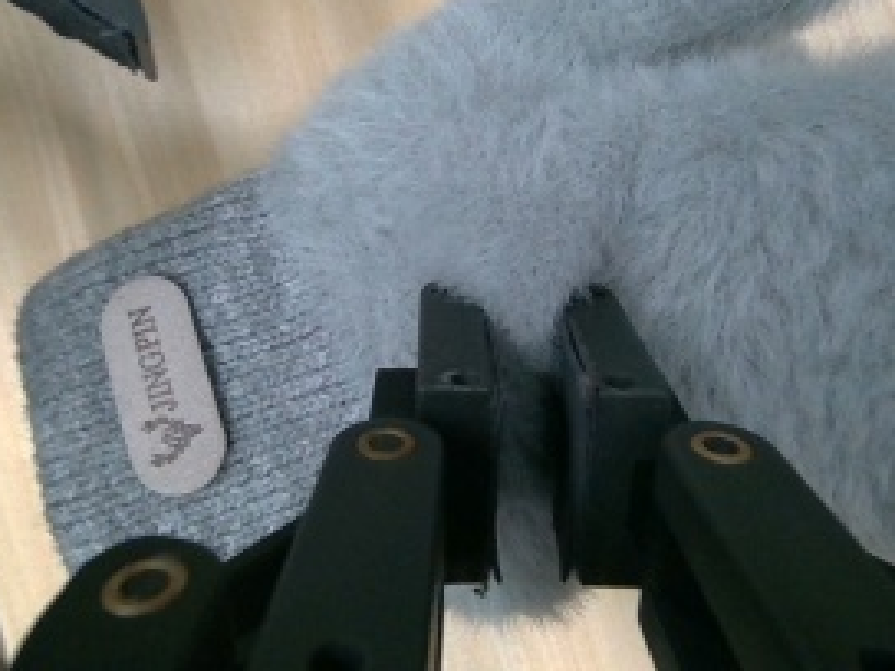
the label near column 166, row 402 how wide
about 1.4 centimeters
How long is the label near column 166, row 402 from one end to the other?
about 3.2 centimeters
